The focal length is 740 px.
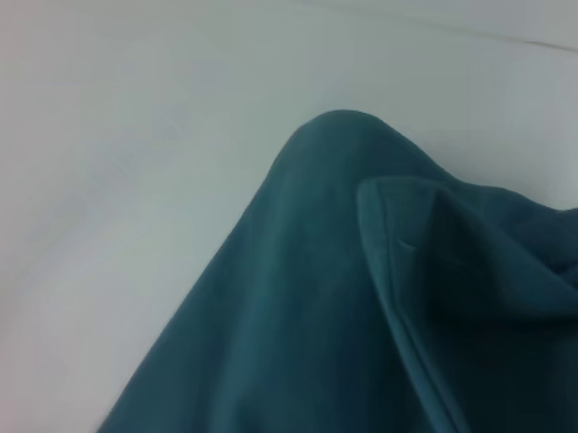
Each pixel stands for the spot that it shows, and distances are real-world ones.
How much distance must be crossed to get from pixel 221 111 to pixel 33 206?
0.111m

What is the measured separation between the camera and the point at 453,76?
35.6cm

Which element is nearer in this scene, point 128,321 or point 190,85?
point 128,321

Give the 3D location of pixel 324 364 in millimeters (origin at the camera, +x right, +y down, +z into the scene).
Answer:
(12, 50, 251)

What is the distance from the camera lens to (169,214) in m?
0.365

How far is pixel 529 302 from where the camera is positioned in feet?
0.865

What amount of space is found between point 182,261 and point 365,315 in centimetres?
11.6

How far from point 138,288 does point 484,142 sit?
0.171 m

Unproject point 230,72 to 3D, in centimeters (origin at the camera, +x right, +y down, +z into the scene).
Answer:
(-3.2, -7.9, 40.8)

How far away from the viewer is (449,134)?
338mm

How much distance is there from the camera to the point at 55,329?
349 mm

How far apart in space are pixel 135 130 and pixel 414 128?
0.506 ft

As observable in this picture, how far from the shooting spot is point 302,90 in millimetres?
383

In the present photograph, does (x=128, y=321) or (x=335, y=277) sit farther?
(x=128, y=321)

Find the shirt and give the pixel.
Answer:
(322, 369)

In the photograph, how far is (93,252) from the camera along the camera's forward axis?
14.49 inches

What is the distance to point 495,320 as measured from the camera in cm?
27.0

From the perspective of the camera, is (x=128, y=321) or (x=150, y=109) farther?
(x=150, y=109)
